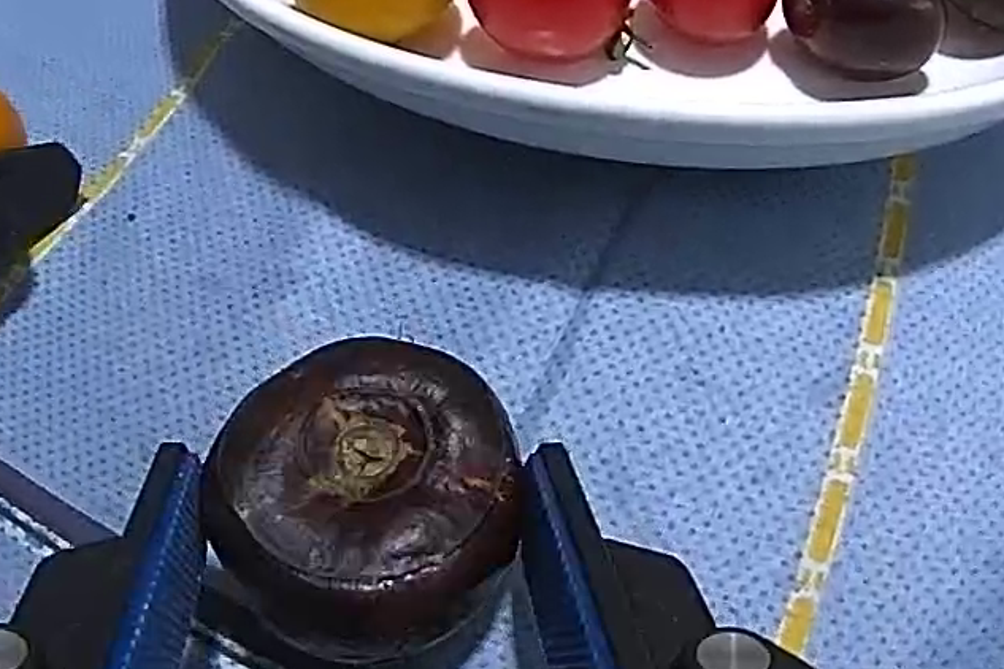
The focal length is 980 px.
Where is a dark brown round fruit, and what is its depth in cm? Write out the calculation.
Position in the image: (362, 493)
Endpoints: (257, 593), (488, 390)
Apparent size = √((488 - 257)² + (593 - 390)²) = 308 px
Physical size ≈ 3.9 cm
Depth = focal length · physical size / apparent size = 980 · 3.9 / 308 = 12.4 cm
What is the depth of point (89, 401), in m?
0.168
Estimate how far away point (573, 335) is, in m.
0.162
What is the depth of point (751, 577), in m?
0.128
